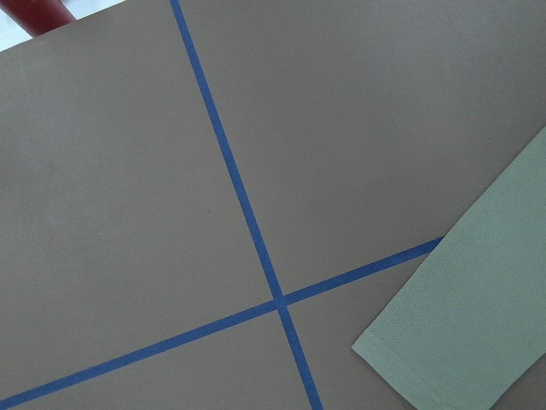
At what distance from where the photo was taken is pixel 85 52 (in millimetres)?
468

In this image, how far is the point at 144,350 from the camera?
1.293 ft

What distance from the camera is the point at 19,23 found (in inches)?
20.21

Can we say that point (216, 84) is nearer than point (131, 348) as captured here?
No

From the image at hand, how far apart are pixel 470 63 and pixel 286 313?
32.5 centimetres

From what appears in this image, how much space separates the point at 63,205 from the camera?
433 mm

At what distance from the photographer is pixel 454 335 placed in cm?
36.9

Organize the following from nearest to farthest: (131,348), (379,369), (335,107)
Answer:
(379,369) → (131,348) → (335,107)

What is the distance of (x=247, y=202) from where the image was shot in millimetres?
413

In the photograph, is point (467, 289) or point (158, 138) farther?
point (158, 138)

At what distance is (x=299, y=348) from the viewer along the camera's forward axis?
380mm

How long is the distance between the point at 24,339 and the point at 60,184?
0.546 feet

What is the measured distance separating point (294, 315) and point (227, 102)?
0.24 meters

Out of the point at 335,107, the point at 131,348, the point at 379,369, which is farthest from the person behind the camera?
the point at 335,107

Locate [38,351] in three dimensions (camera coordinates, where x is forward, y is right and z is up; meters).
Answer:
(0.404, -0.240, -0.147)

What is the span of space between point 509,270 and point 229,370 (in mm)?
284

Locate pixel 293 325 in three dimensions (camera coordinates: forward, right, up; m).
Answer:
(0.385, 0.019, -0.115)

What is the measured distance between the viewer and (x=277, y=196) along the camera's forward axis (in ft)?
1.35

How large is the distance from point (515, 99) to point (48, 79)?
1.705ft

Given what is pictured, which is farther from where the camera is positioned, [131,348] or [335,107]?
[335,107]

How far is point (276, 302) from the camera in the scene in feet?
1.28

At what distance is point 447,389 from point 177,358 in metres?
0.25

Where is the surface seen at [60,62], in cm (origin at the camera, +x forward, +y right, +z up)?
(46.9, -25.3, 17.1)
